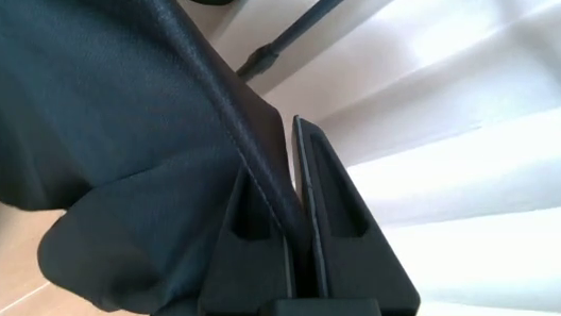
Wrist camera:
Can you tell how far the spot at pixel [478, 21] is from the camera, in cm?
around 52.0 cm
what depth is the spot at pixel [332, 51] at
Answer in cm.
around 63.0 cm
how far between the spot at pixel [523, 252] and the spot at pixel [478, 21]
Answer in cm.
around 36.7 cm
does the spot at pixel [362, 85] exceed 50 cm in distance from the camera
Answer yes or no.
yes
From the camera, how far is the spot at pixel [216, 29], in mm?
around 826 mm
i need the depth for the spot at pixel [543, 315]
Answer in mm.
around 589 mm
